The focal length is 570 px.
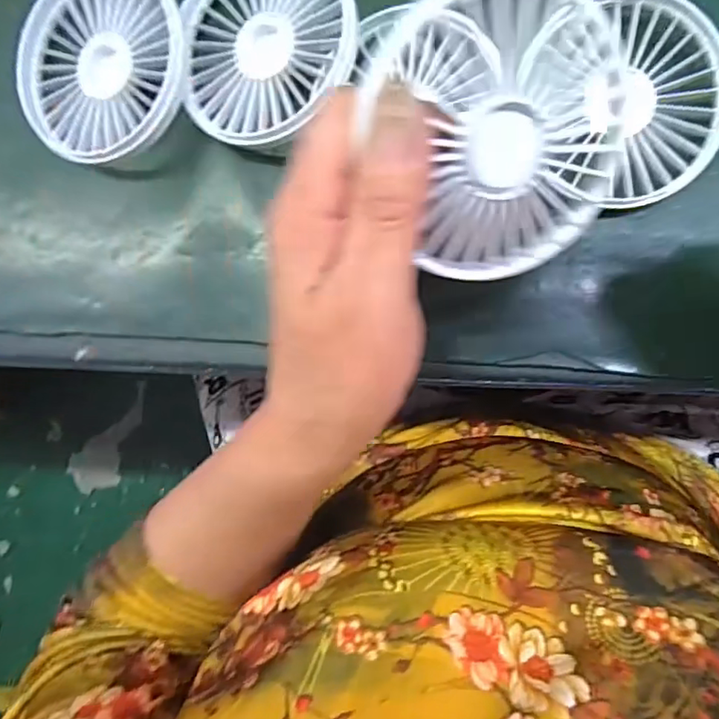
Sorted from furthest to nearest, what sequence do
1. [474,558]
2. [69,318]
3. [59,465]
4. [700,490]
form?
[59,465], [700,490], [69,318], [474,558]

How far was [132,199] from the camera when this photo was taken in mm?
298

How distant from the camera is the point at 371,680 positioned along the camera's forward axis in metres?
0.183

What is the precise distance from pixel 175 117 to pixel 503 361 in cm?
18.7

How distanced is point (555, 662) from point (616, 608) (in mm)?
33

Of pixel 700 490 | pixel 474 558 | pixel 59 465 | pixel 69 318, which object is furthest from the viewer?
pixel 59 465

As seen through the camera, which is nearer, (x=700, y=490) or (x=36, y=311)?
(x=36, y=311)

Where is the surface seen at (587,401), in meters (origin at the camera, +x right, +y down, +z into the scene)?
(0.189, 0.035, 0.452)

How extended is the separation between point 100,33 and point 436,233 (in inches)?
8.17

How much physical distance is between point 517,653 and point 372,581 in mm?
58

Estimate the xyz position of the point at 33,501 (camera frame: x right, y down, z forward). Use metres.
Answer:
(-0.594, 0.264, 1.097)

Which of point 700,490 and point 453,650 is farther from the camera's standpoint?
point 700,490

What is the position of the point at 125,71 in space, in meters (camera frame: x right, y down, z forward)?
(-0.106, -0.132, 0.280)

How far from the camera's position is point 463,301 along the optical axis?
0.263m

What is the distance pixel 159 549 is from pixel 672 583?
0.693 ft

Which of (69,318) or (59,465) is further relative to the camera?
(59,465)

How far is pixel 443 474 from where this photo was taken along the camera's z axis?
1.013ft

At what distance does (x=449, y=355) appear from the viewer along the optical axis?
26.6cm

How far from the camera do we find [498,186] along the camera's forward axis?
181mm

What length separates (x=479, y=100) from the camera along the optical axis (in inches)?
6.54

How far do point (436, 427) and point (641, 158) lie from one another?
21.6cm

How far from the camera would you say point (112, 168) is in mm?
298

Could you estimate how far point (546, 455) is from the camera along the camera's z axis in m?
0.312
